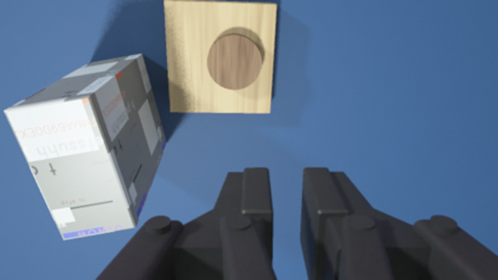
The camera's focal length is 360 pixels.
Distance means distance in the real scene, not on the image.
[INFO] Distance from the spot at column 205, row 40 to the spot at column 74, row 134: 0.110m
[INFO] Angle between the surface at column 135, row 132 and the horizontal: 90 deg
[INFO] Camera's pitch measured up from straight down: 23 deg
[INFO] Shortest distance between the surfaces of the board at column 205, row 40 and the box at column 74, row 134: 0.013m
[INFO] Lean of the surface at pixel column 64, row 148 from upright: 90 deg
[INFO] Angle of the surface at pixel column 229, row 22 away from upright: 90 deg
